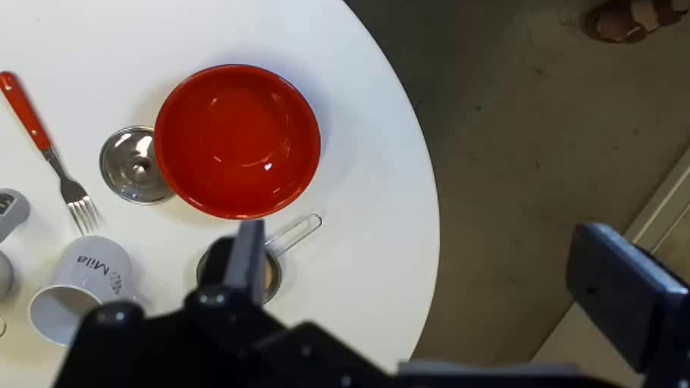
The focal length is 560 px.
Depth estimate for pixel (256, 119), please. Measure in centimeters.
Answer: 58.0 centimeters
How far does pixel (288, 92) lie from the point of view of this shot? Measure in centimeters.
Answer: 52.0 centimeters
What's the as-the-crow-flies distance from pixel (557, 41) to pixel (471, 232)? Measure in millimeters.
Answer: 518 millimeters
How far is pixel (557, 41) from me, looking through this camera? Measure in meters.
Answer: 1.299 meters
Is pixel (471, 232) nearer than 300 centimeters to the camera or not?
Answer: yes
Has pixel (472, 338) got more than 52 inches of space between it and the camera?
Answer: yes
